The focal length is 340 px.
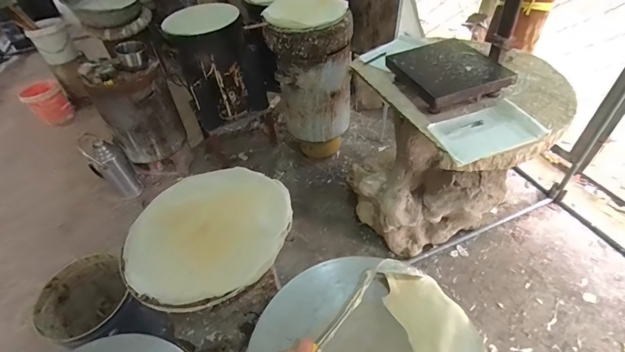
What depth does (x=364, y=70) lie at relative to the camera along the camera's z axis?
1444 mm

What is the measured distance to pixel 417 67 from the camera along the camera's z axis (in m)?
1.25

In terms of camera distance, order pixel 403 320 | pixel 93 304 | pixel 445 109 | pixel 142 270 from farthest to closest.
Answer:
pixel 93 304 → pixel 445 109 → pixel 142 270 → pixel 403 320

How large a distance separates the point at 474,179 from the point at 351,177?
0.62 m

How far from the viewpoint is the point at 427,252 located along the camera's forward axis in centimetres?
161.8

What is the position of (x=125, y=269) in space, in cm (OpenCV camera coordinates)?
(-41.3, 20.5, 75.6)

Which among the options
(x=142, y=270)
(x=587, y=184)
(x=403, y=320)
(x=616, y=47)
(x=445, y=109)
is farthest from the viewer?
(x=587, y=184)

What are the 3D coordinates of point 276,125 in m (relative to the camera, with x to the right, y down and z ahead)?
(-0.262, -0.374, 2.518)

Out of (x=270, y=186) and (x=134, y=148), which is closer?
(x=270, y=186)

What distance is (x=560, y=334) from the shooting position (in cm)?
133.8

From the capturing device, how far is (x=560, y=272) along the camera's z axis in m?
1.52

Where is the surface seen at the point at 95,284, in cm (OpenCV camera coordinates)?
(-84.5, 42.3, 133.1)

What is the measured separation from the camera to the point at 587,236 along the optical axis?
1.64 meters

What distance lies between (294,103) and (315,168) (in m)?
0.43

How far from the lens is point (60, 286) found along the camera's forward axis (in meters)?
1.20

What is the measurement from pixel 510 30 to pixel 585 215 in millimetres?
1105

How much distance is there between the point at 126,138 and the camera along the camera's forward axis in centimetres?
195.4

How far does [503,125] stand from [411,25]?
4.623ft

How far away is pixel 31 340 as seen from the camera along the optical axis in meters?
1.42

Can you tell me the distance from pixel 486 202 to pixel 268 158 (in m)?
1.35

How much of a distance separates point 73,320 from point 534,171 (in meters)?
2.36

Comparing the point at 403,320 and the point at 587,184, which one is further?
the point at 587,184
